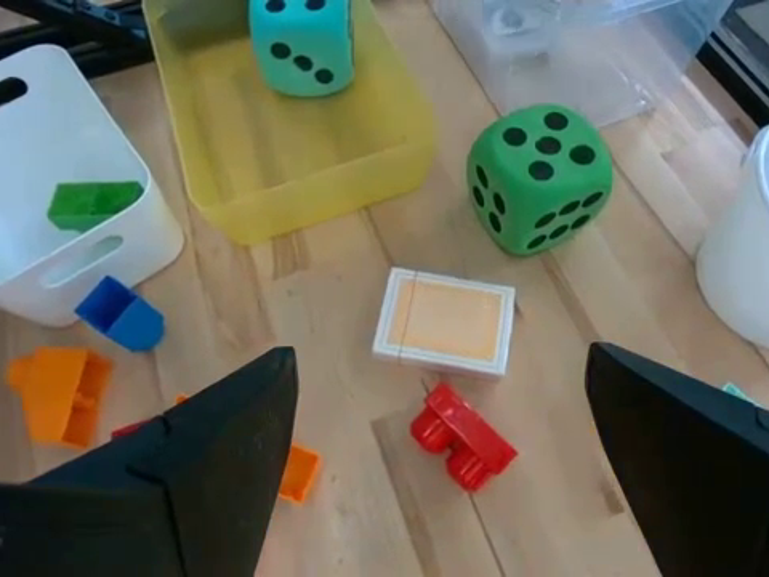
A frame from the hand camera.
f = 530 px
**If pixel rows were numbered from the bottom of the photo upward, which of the green die at <540, 170> or the red block at <450, 427> would sit on a lower-numbered row?**
The red block

**If this photo were printed as a transparency, would the orange block at <56, 377> appear on the right or left when viewed face-up?**
Left

**Which way should the wrist camera pan, left or right, to bring the green die at <540, 170> to the middle of the image?**
Right

**Mirror the photo across its vertical centre line. From the orange block at <56, 377>, which way is the green die at <540, 170> now, left or right?**
Left

**After applying np.flipud to the image, which would appear higher, the orange block at <56, 377> or the green die at <540, 170>?**
The orange block

